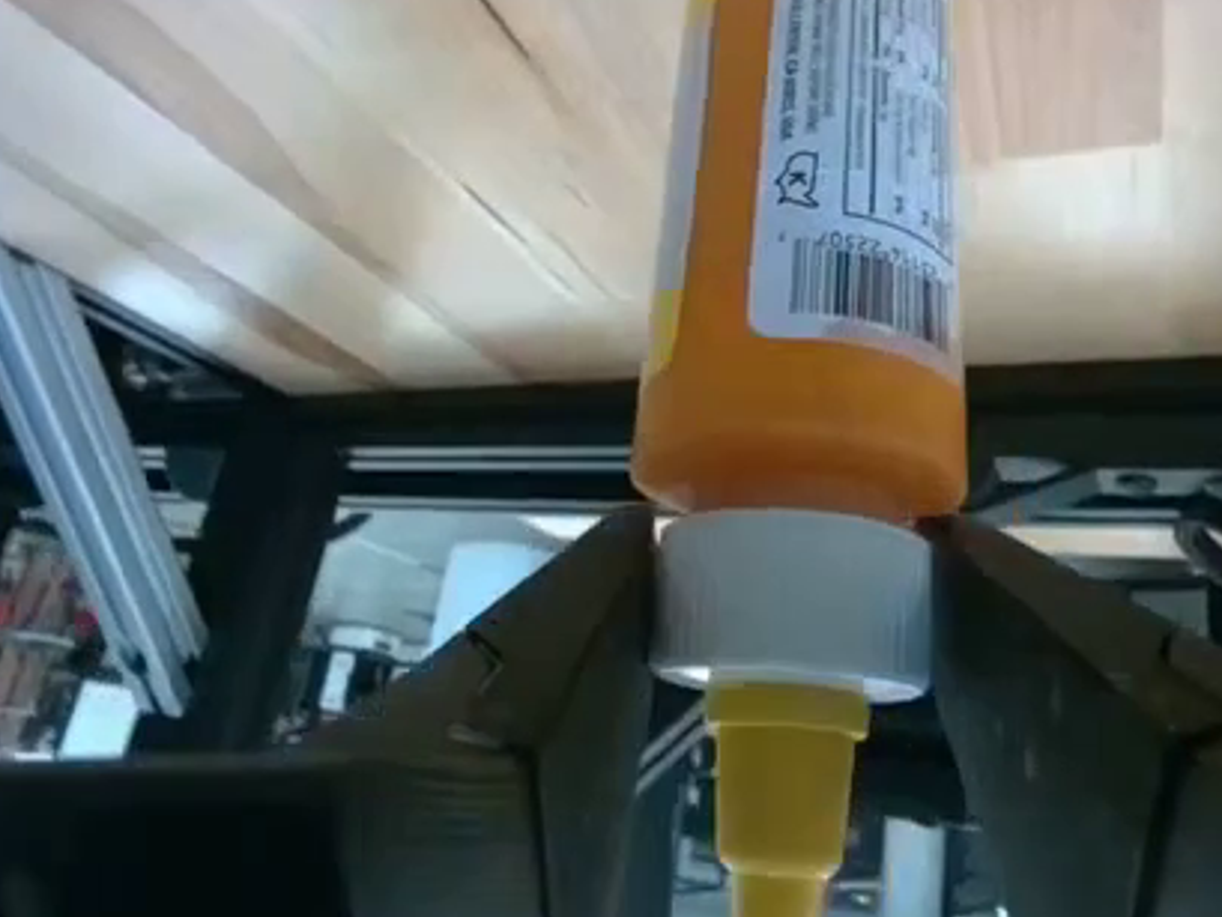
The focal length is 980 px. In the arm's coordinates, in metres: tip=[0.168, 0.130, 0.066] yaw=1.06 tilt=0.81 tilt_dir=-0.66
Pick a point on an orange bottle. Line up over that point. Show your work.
Orange bottle: pixel (817, 189)
Going straight down, the gripper lands at: (869, 39)
Gap right in the picture ≈ -0.005 m
Gap up in the picture ≈ 0.028 m, ignoring height (the point only appears below the landing spot because of the viewpoint)
Picture right, in the arm's axes = (cos(yaw), sin(yaw)) = (cos(1.06), sin(1.06)) = (0.489, 0.872)
Picture up, in the arm's axes = (-sin(yaw), cos(yaw)) = (-0.872, 0.489)
Move = gap right · picture right + gap up · picture up = -0.005 · (0.489, 0.872) + 0.028 · (-0.872, 0.489) = (-0.027, 0.009) m
New position = tip + move = (0.168, 0.130) + (-0.027, 0.009) = (0.141, 0.139) m
Length of the move = √((-0.027)² + 0.009²) = 0.028 m
Lined up to begin with (within 0.02 m)? 0.028 ≥ 0.02, so no
